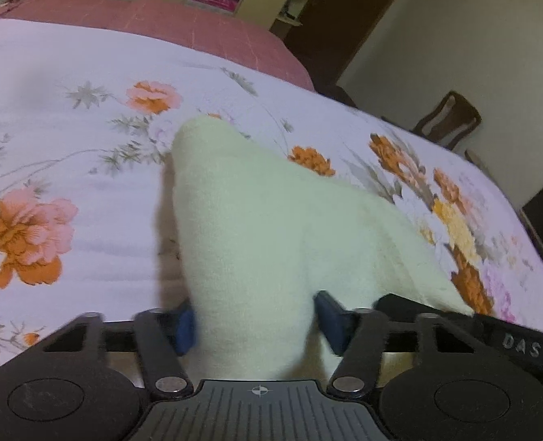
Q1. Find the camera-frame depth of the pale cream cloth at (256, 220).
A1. Around 13.6 centimetres.

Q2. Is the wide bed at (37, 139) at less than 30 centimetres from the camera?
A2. yes

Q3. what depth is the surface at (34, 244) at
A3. The camera is 12.5 centimetres from the surface at (34, 244).

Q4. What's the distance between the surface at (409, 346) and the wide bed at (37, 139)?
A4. Best guess: 24.0 centimetres.

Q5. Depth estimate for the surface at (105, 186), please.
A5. Roughly 16.8 centimetres.

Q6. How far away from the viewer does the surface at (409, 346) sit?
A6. Around 8.4 centimetres.

